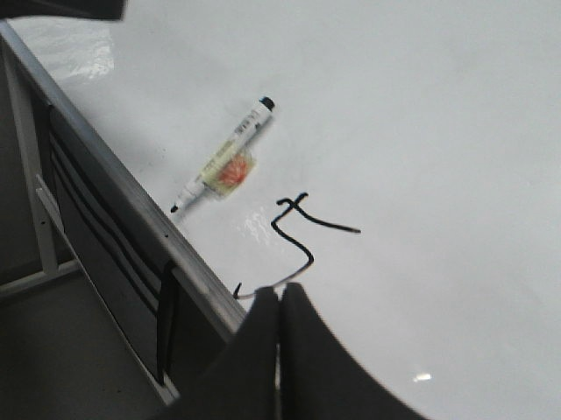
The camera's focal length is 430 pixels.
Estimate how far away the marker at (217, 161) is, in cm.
37.8
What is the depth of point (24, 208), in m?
1.068
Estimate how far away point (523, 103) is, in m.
0.304
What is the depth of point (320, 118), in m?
0.363
